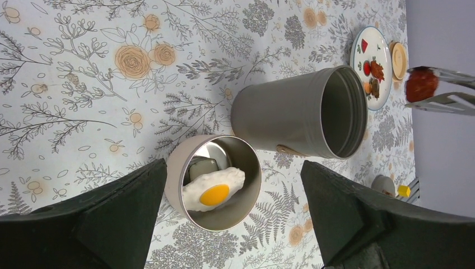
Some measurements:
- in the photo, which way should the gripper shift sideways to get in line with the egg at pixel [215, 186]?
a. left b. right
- a
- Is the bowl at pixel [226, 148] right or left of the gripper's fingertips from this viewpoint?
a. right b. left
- b
